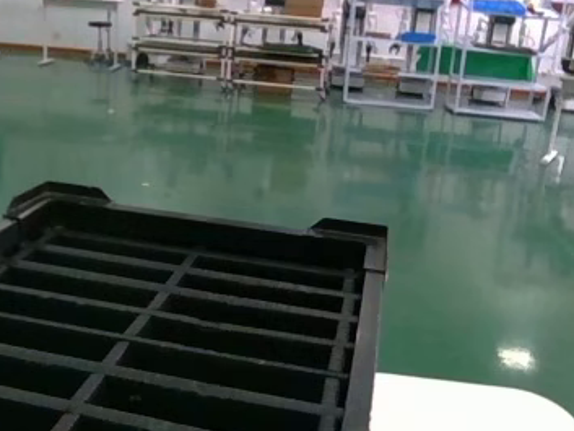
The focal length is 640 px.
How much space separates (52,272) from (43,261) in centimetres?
4.2

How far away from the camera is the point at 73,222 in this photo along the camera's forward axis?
59.3 centimetres

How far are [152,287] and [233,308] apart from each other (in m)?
0.070

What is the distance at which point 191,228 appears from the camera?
0.584m

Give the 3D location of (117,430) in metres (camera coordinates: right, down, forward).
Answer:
(-0.092, 0.117, 0.350)

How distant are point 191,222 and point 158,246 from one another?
0.037m

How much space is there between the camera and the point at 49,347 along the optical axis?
0.434m

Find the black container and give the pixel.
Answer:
[363,322]

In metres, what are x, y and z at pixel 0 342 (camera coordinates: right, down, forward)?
(-0.199, 0.088, 0.440)

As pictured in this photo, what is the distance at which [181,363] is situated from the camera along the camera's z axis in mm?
423

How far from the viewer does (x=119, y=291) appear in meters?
0.504

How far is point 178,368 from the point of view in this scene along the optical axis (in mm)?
423

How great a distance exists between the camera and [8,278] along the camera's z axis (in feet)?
1.664

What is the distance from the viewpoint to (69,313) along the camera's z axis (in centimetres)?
47.0
